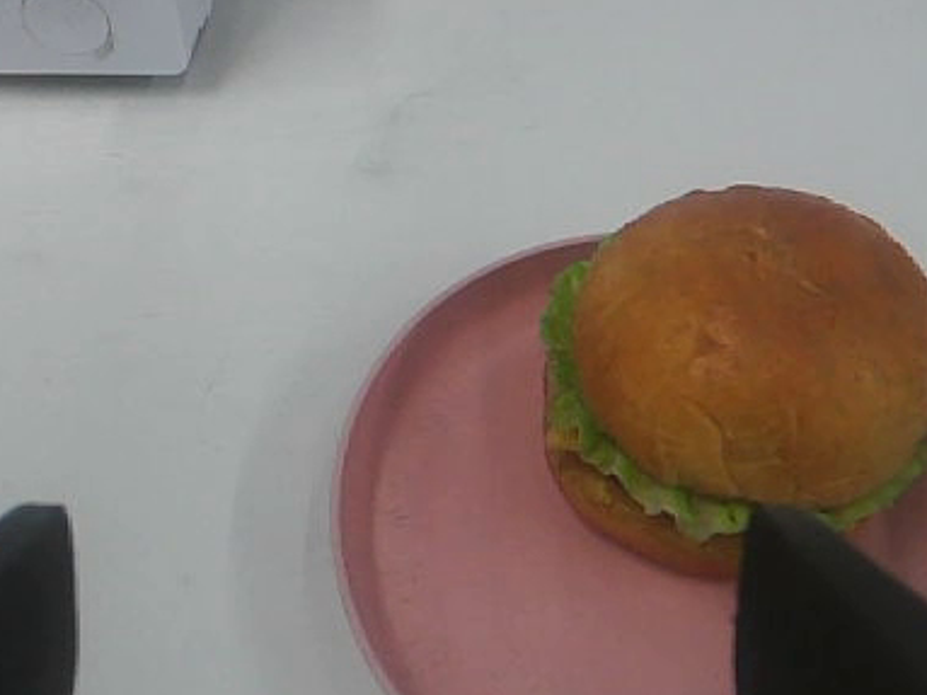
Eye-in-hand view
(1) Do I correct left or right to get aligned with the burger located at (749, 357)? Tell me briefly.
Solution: Right, as far as I can tell.
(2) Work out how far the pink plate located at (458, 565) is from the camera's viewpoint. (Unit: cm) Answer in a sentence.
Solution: That's 38.0 cm.
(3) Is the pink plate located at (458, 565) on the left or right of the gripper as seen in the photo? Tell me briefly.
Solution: Right!
